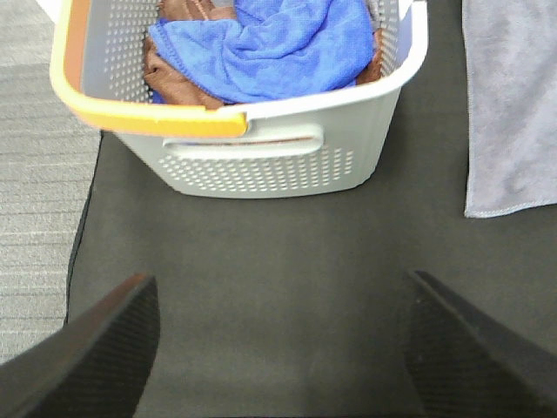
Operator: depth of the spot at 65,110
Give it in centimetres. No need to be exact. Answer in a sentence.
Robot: The z-distance from the camera to the spot at 65,110 is 136 centimetres.
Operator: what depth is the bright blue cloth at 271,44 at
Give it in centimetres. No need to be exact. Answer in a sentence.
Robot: Looking through the camera, the bright blue cloth at 271,44 is about 44 centimetres away.
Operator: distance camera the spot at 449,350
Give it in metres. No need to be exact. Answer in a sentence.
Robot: From the lens, the spot at 449,350 is about 0.09 metres away.
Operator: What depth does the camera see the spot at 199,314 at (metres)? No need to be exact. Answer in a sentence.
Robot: The distance from the camera to the spot at 199,314 is 0.42 metres.
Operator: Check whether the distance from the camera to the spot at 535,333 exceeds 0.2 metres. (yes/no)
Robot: Yes
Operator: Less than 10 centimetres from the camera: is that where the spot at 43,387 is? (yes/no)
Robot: Yes
